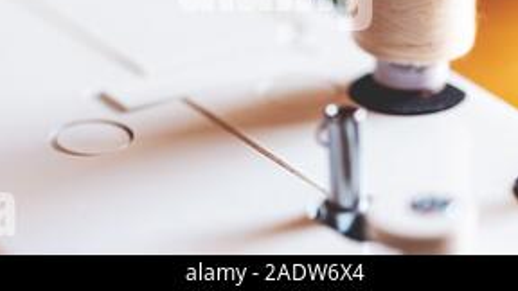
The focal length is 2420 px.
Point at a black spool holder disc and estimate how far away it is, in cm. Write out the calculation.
Pixel: (401, 97)
Edge pixels: (349, 94), (461, 101)
Apparent span = √((461 − 349)² + (101 − 94)²) = 112 px
Actual span ≈ 2.1 cm
Distance = focal length × actual span / apparent span = 2420 × 2.1 / 112 = 45.4 cm
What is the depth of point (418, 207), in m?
0.414
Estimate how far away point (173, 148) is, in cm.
44.3
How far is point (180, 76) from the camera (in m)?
0.473
